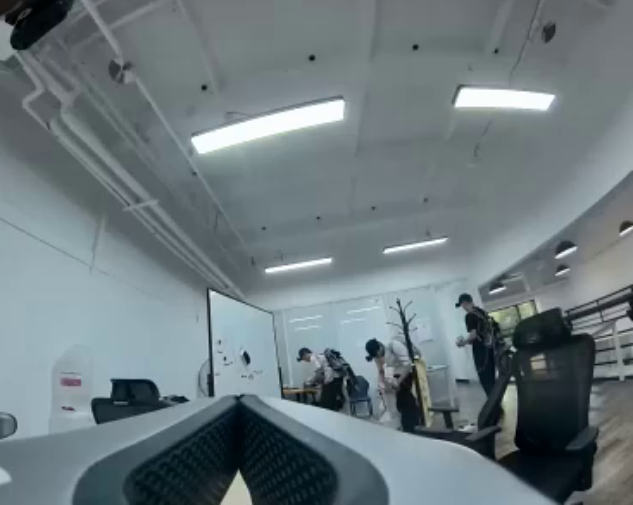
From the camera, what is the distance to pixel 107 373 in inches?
65.95

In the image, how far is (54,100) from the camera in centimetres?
113.5

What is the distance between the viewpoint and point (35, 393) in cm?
93.3

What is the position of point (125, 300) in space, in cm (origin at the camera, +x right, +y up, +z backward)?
(-196.2, -50.0, -219.8)

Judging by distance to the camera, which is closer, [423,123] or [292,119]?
[292,119]

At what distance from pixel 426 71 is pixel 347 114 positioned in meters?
1.020

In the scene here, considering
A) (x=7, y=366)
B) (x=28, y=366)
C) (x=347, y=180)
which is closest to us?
(x=7, y=366)

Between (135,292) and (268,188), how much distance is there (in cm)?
244.8

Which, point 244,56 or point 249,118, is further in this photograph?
point 244,56

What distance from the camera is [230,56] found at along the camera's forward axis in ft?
6.517

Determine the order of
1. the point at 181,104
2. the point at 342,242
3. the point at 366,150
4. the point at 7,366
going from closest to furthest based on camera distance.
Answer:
the point at 7,366 < the point at 181,104 < the point at 366,150 < the point at 342,242

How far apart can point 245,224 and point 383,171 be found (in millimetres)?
2542

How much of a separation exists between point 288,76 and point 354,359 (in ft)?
15.809

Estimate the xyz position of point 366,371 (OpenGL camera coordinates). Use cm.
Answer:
(105.7, -230.2, -496.8)

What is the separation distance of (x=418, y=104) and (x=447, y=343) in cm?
433.7

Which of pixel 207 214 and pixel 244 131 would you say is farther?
pixel 207 214

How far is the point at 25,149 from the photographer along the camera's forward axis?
3.933 feet

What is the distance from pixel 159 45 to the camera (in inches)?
64.49

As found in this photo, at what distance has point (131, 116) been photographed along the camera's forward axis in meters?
2.078

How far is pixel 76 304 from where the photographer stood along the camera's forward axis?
60.74 inches

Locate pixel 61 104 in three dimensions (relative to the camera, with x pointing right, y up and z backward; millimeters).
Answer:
(-1635, 1079, -1096)

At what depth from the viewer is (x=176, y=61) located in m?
1.829

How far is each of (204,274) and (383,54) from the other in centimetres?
371.0
